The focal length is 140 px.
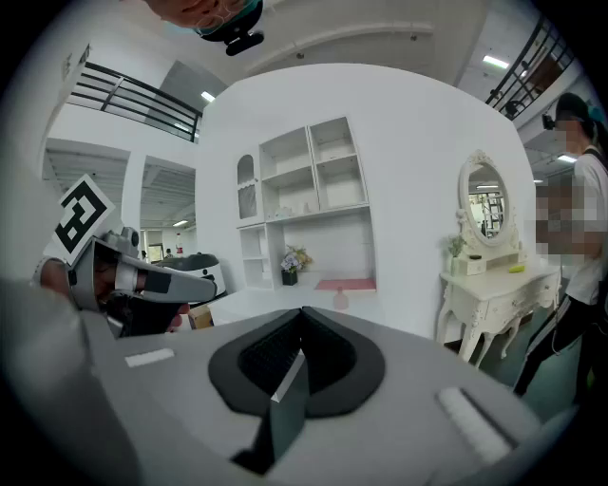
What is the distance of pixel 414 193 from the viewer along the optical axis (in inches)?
32.51

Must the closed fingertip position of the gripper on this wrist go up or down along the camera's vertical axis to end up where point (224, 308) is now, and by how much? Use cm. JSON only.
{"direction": "down", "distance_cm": 35.0}

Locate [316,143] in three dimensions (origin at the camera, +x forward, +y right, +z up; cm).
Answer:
(94.2, 9.6, 71.0)

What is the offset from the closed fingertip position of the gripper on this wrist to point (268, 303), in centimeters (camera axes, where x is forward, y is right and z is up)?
(68.2, -20.1, -32.0)

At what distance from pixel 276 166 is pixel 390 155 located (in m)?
0.91

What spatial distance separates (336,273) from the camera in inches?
40.89

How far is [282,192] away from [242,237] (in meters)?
0.50

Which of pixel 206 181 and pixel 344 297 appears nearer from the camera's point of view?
pixel 344 297

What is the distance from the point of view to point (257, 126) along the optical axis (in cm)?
121.0

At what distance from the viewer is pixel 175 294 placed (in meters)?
0.11

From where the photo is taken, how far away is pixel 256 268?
119.3 cm

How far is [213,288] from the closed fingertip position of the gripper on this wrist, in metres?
0.10

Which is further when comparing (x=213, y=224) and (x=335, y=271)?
(x=213, y=224)

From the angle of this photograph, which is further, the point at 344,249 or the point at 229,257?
the point at 229,257

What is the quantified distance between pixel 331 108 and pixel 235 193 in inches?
42.64

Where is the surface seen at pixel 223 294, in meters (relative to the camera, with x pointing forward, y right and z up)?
(1.287, -0.808, -0.555)

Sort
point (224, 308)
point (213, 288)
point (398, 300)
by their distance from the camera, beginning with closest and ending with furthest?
point (213, 288) < point (224, 308) < point (398, 300)

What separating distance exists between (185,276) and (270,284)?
1047mm

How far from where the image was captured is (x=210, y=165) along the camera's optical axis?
4.918 ft

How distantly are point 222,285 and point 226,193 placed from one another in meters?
0.96

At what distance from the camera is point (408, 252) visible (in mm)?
867

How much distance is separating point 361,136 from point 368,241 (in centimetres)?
80.8

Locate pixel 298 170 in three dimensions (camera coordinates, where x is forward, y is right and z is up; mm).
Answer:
(877, -33, 452)

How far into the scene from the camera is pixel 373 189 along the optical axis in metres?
0.93

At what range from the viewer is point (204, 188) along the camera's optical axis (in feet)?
5.09

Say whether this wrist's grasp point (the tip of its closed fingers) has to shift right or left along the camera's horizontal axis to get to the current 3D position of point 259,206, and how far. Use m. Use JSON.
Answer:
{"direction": "left", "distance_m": 0.300}

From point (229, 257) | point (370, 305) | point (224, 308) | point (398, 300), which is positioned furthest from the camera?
point (229, 257)
